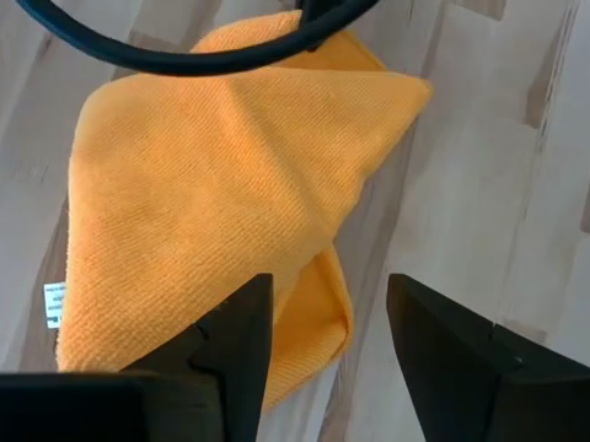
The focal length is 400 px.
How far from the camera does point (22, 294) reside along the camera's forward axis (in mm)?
217

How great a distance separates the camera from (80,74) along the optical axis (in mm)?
231

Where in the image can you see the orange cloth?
(216, 172)

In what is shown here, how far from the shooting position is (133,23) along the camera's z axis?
23.7 centimetres

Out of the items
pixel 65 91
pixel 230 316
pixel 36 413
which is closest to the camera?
pixel 36 413

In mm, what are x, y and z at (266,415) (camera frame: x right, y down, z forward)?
(-16, 111, 224)

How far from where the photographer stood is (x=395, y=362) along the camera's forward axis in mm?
236

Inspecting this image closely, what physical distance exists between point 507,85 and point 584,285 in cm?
14.1

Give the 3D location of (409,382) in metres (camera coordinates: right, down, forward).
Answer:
(0.026, 0.037, 0.089)

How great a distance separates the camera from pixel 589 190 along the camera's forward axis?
261mm

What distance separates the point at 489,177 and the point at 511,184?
0.052ft

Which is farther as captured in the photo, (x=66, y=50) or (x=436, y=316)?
(x=66, y=50)

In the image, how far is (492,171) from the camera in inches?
10.01

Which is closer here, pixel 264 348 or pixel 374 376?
pixel 264 348

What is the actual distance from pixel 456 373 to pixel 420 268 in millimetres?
180

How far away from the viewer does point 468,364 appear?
0.065m

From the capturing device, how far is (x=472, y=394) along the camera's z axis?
0.212ft
